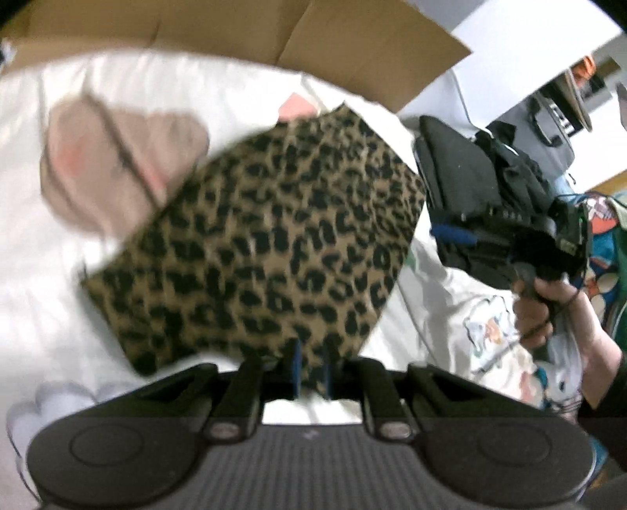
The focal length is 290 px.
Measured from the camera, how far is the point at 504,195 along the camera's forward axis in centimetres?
49.0

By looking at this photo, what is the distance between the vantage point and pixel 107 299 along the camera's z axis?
16.5 cm

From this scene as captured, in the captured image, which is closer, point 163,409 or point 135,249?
point 163,409

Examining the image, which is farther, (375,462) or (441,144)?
(441,144)

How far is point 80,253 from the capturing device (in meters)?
0.173

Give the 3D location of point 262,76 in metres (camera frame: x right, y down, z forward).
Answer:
(-0.062, -0.267, 0.318)

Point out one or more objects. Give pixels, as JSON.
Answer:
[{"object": "white bedsheet", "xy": [39, 275]}, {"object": "leopard-print garment", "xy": [267, 251]}]

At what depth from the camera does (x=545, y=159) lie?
21.01 inches

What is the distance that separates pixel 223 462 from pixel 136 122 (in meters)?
0.302

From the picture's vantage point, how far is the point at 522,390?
370 mm

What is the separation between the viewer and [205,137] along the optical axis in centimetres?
25.7

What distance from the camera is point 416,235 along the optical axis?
13.78 inches

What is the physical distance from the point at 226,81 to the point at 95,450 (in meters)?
0.378

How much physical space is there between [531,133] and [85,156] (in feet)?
3.197

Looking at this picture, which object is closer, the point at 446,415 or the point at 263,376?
the point at 446,415

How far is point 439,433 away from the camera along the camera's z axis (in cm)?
5.5

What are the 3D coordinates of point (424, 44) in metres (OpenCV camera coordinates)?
(0.155, -0.313, 0.274)

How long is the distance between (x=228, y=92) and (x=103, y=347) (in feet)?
0.981
